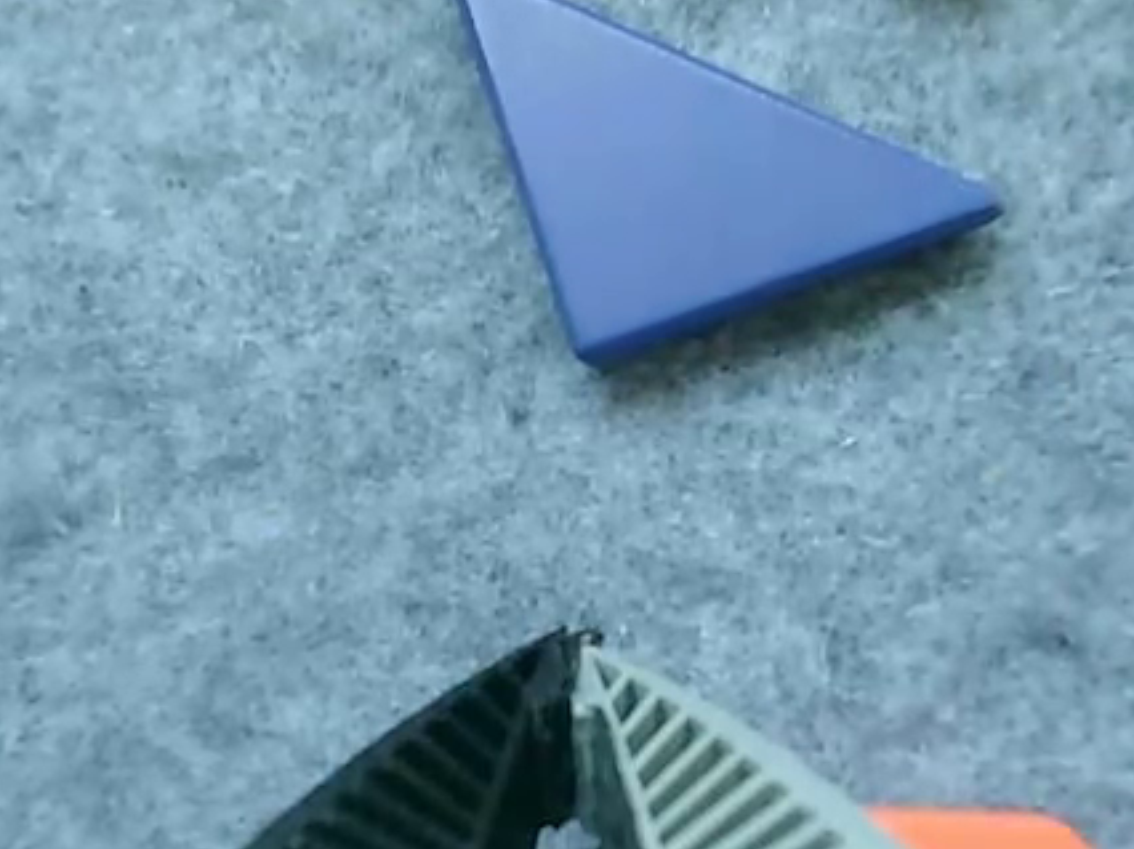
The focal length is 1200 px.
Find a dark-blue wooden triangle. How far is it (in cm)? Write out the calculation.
Location: (685, 208)
Endpoints: (599, 364), (728, 72)
Apparent span = √((728 - 599)² + (364 - 72)²) = 319 px
Actual span ≈ 3.3 cm
Depth = focal length × actual span / apparent span = 1200 × 3.3 / 319 = 12.4 cm
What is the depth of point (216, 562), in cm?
13.8
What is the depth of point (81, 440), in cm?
14.1
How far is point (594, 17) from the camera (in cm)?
12.7
